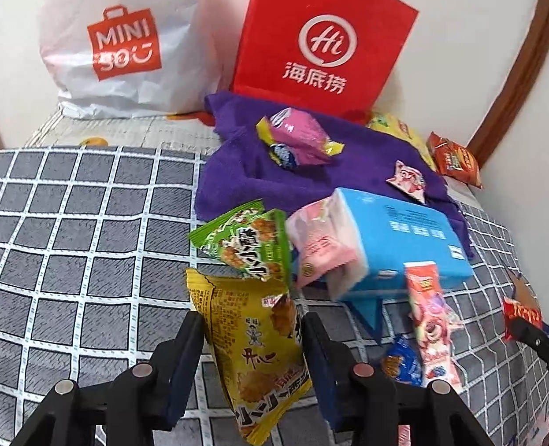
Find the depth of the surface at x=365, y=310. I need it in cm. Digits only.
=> 22.3
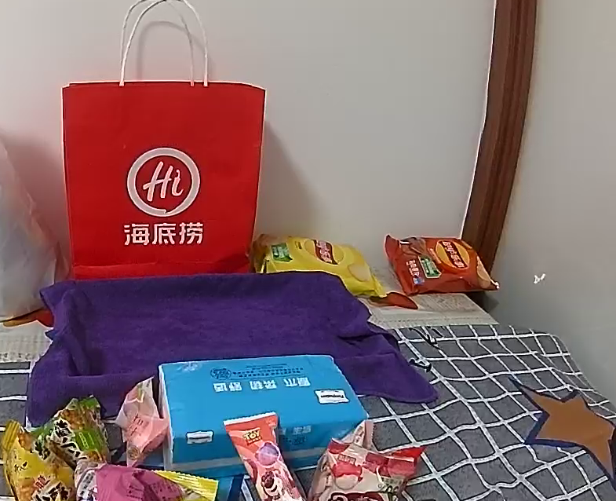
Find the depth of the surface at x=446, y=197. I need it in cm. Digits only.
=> 87.3
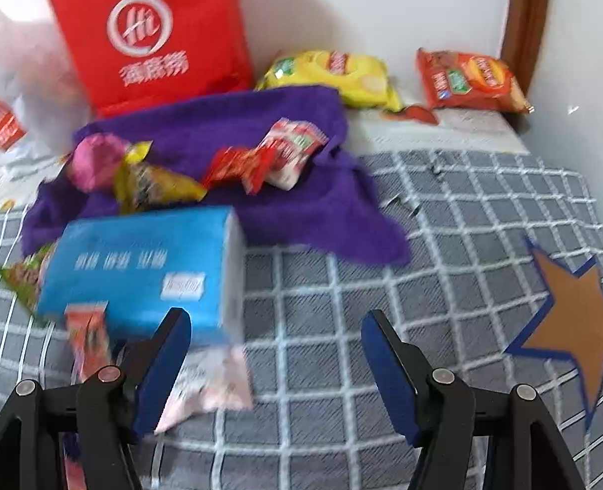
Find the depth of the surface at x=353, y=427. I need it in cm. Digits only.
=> 17.1
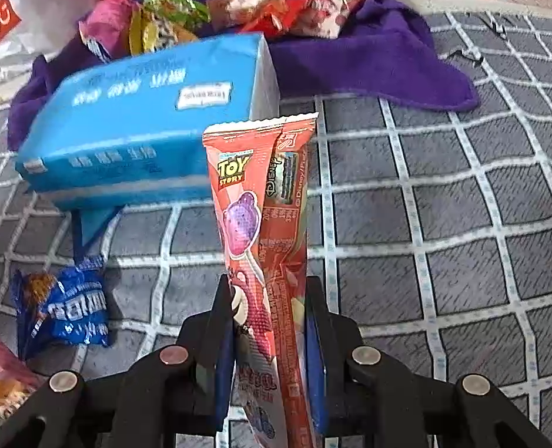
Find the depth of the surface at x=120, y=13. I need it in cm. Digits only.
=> 25.9
